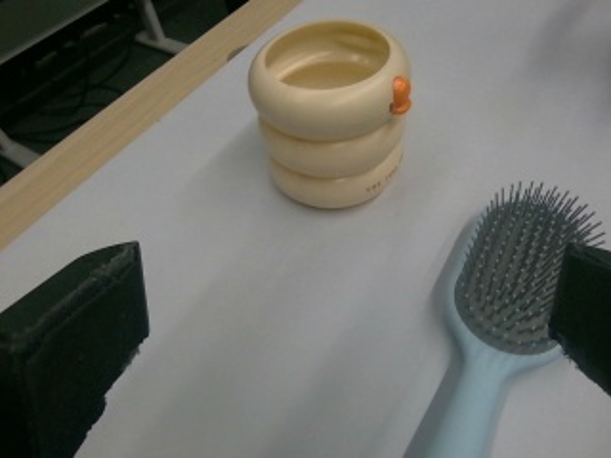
proximity winner the spot at [279, 124] vs the spot at [358, 212] - The spot at [279, 124]
depth of the spot at [48, 56] - 184.1 cm
the cream ringed cup located at [333, 107] → the small orange knob located at [401, 92] length - 4.2 cm
d(the spot at [380, 178], the spot at [90, 20]) - 215.9 cm
3D distance between the spot at [344, 411] and the spot at [358, 212] - 14.0 cm
